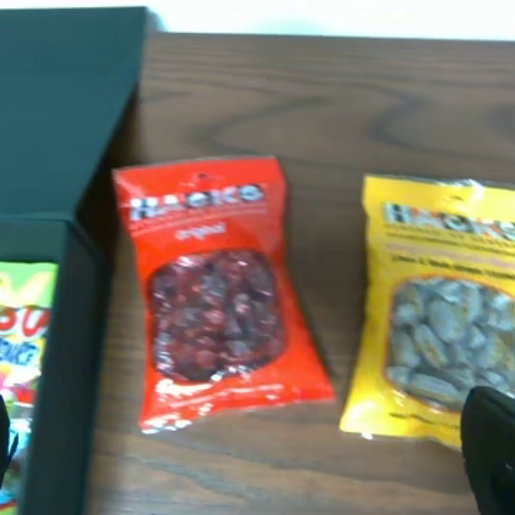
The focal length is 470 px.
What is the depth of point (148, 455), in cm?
27.6
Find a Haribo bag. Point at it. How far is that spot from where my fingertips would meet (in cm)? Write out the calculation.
Where the fingertips would meet: pixel (226, 425), depth ≈ 9.5 cm
Haribo bag: pixel (229, 349), depth ≈ 26.9 cm
Forward = object depth − fingertip depth = 26.9 − 9.5 = 17.4 cm
Right of the fingertips ≈ 0.1 cm
Down from the fingertips ≈ 2.0 cm
Distance = √(forward² + right² + down²) = √(17.4² + 0.1² + 2.0²) = 17.5 cm
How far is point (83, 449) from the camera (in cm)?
27.0
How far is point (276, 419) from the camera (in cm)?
28.0
